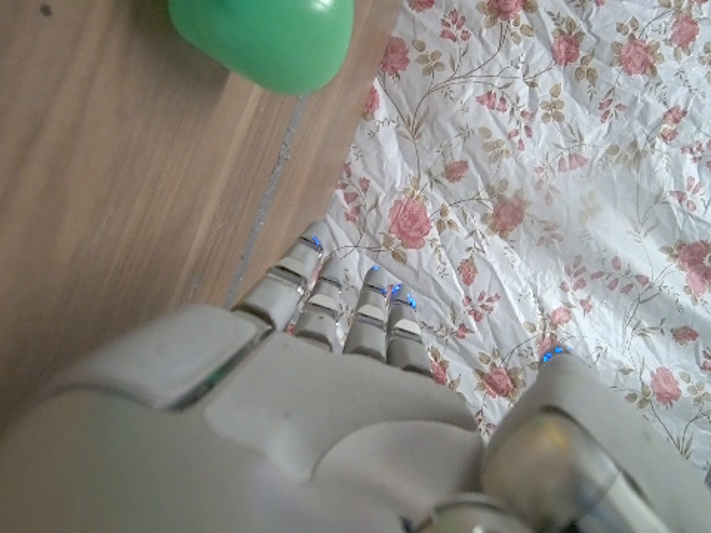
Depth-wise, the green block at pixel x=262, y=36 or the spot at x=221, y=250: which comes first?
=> green block at pixel x=262, y=36
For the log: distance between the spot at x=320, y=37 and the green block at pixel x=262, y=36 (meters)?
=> 0.025
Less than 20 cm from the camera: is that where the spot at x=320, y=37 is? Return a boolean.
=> true
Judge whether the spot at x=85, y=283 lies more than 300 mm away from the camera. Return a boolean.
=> false
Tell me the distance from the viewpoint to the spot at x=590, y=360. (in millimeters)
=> 535
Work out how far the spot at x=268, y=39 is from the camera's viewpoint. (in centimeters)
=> 14.2
